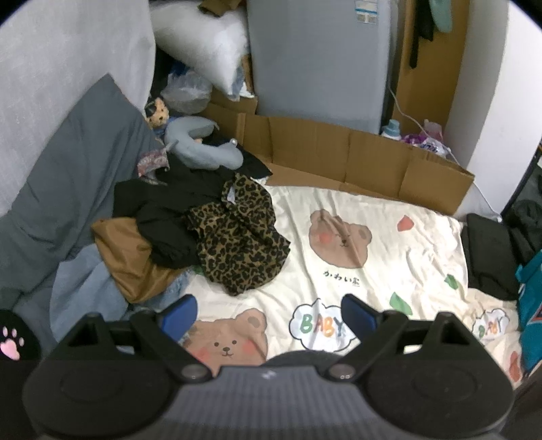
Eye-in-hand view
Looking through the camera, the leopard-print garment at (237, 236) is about 63.3 cm away.
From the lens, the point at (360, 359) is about 6.5 cm away.
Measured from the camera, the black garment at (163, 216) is 56.6 cm away.
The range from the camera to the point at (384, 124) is 82.4 cm.
